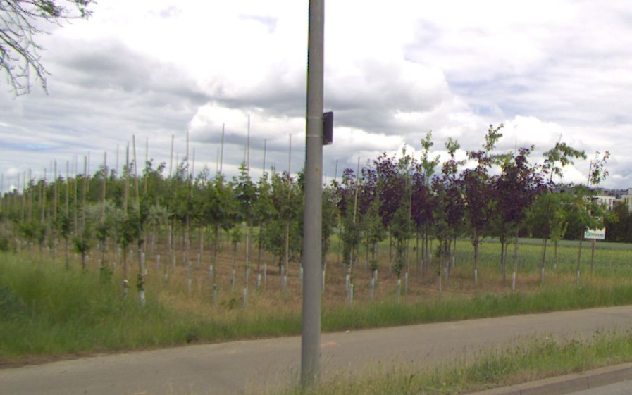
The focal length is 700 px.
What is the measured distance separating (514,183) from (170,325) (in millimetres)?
15041

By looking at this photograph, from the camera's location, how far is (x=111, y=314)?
48.5ft

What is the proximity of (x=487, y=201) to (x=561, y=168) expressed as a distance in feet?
10.5

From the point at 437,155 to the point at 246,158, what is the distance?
53.1 feet

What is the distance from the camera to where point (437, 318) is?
15.4 meters

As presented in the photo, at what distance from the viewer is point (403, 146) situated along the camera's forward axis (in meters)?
34.0

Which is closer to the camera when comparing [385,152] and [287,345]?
[287,345]

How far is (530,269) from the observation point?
32.6 meters

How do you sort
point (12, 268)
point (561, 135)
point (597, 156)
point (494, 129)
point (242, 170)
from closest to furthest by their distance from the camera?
point (242, 170), point (12, 268), point (597, 156), point (561, 135), point (494, 129)

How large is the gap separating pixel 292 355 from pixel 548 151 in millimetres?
17714

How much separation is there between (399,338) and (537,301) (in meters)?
6.57

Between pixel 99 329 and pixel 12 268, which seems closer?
pixel 99 329

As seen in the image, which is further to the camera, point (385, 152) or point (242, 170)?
point (385, 152)

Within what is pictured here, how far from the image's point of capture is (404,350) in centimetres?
1109

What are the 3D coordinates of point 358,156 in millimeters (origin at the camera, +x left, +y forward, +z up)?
(-1143, 17863, 996)

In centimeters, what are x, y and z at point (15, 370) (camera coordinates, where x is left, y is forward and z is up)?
(384, 964, -218)

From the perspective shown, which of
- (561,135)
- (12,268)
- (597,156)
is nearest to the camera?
(12,268)

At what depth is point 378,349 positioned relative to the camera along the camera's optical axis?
11288 mm

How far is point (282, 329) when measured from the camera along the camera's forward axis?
43.3 feet

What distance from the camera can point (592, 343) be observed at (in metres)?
7.71

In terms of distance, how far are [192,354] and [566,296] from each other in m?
11.7

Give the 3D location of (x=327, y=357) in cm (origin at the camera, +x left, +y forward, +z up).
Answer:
(-20, 1053, -232)

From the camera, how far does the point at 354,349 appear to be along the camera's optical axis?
11275 mm
